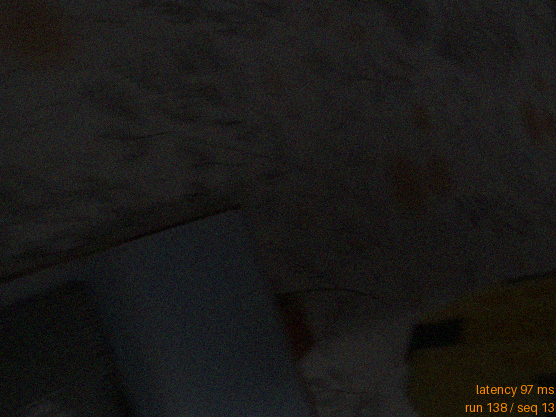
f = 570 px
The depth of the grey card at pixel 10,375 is 146 mm.
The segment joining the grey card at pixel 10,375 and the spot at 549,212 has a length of 443 mm.
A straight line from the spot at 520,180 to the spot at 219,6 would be 290 mm long.
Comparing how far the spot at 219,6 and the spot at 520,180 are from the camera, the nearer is the spot at 219,6.
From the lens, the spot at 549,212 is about 479 mm away.
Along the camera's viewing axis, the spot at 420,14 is 408 mm out.
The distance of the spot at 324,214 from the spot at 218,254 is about 85 mm.
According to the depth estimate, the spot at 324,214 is 280 mm from the camera.
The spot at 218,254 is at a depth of 210 mm.
